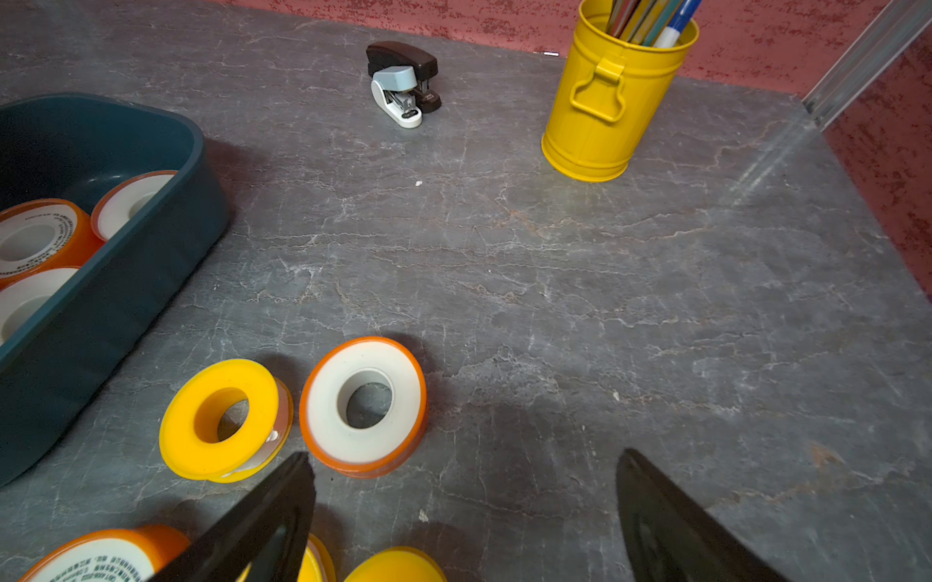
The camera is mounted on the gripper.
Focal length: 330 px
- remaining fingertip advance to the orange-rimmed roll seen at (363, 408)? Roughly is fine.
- 4 inches
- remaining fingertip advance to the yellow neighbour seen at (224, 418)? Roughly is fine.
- 3 inches
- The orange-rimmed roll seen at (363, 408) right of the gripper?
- nope
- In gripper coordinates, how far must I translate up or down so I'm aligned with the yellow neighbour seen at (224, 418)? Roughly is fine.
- down 3 inches
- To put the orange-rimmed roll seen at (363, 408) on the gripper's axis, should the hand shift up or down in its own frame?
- down
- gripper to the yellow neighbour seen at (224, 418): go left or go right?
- left
